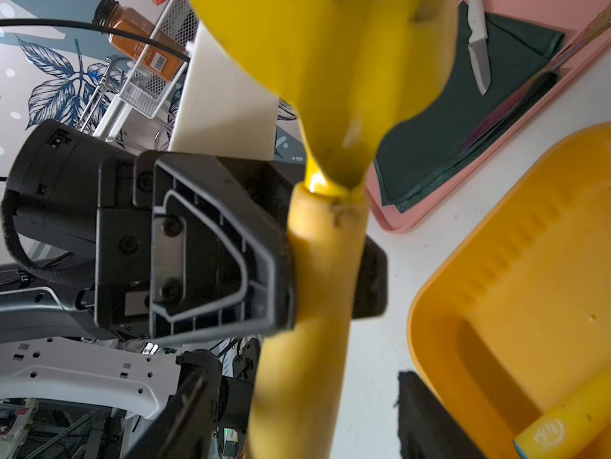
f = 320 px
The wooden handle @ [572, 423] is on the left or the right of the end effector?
right

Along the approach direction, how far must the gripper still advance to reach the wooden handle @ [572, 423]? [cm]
approx. 6.4 centimeters

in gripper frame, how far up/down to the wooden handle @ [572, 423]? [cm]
down 12.1 centimeters

